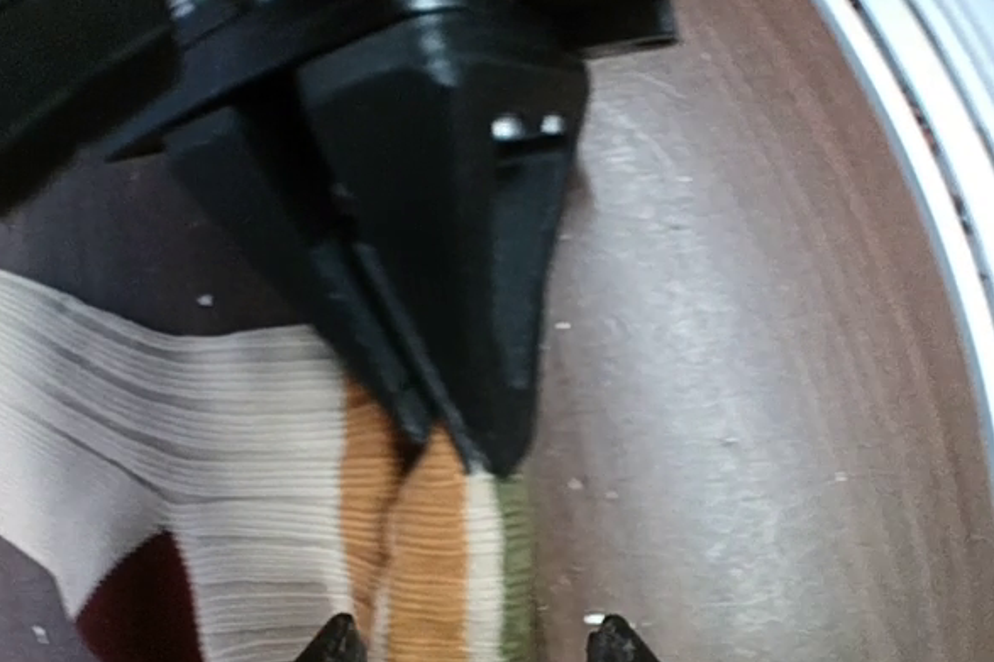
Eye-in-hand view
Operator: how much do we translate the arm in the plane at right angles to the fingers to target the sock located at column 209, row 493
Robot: Left: 6 cm and up: 0 cm
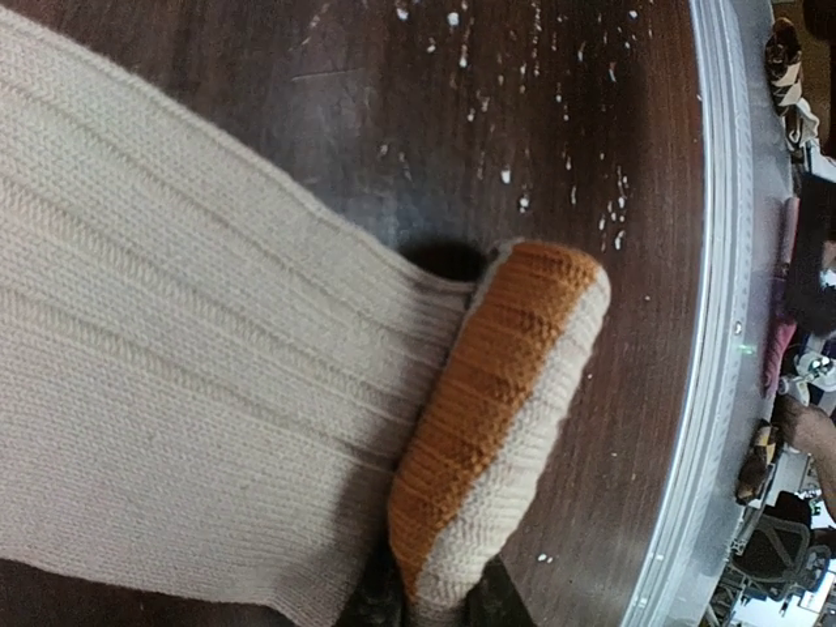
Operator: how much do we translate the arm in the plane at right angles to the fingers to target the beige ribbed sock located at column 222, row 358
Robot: Left: 3 cm and up: 6 cm
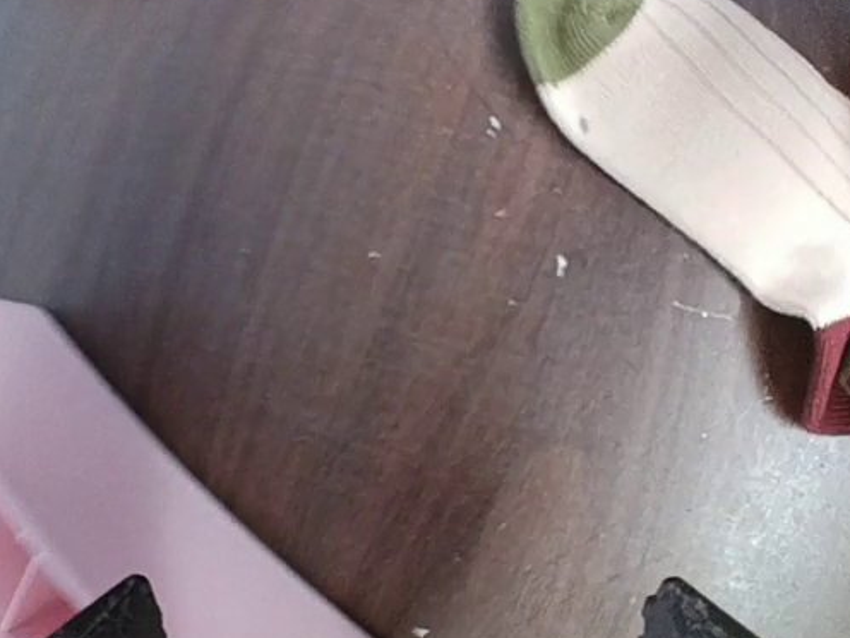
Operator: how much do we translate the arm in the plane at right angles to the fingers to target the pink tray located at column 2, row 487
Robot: Left: 10 cm and up: 0 cm
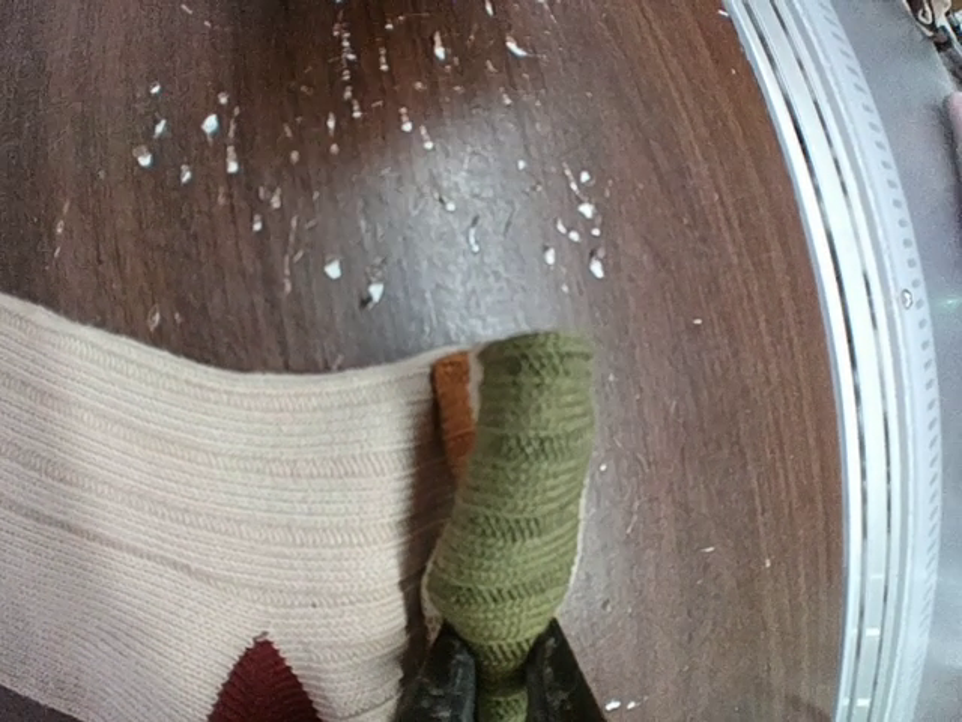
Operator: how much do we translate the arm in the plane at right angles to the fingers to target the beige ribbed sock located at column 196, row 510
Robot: Left: 5 cm and up: 3 cm
